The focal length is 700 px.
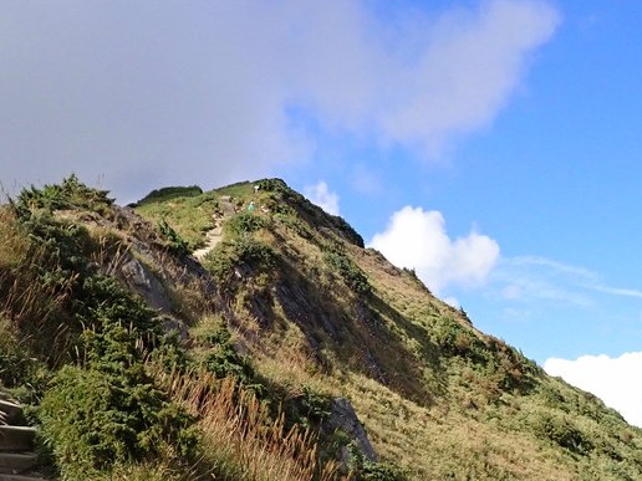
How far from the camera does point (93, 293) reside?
9.40 metres

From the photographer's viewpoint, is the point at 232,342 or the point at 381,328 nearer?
the point at 232,342

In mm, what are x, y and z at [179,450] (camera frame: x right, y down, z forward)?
(-1220, 1829, 6001)

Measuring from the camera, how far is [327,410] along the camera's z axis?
1250 cm

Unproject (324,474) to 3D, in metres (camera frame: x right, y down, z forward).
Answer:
(0.04, 2.82, 8.29)

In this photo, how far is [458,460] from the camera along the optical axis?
18.8 metres

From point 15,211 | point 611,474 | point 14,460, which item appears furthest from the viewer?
point 611,474

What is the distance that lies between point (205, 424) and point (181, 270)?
40.3ft

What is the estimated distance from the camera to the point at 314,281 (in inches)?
1126

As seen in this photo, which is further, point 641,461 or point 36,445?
point 641,461

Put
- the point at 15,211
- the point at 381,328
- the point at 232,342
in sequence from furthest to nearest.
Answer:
the point at 381,328, the point at 232,342, the point at 15,211

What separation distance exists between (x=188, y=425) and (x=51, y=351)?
2713mm

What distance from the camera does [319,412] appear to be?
12206 millimetres

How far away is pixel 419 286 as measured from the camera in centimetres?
4340

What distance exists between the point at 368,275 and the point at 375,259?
225 inches

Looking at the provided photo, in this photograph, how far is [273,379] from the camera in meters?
12.6

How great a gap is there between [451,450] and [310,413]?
853cm

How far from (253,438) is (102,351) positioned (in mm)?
2011

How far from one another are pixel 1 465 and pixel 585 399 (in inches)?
1295

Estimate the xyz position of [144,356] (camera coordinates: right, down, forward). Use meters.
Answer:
(-2.13, 1.42, 8.46)

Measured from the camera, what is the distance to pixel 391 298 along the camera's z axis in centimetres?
3526

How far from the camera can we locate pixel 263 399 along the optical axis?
10.6 m

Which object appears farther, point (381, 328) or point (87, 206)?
point (381, 328)
